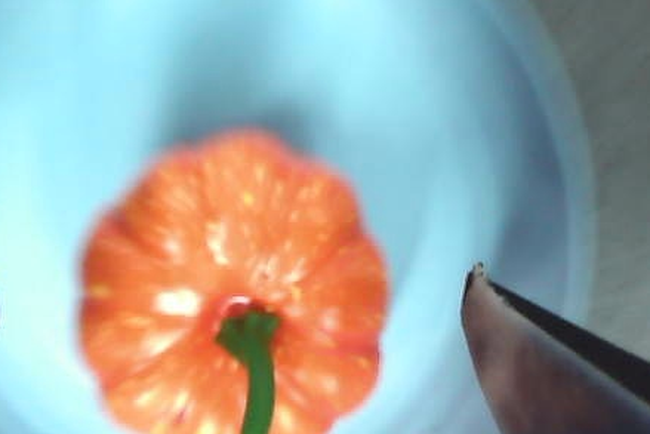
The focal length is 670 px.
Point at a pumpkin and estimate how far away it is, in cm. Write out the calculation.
Position in the image: (231, 314)
Opposite edges: (83, 351), (379, 252)
Apparent size = sqrt((379 - 83)^2 + (351 - 252)^2) = 312 px
True size: about 7.0 cm
Distance from the camera = focal length * true size / apparent size = 670 * 7.0 / 312 = 15.0 cm
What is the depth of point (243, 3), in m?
0.20
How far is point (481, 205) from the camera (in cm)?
19.5
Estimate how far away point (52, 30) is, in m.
0.20
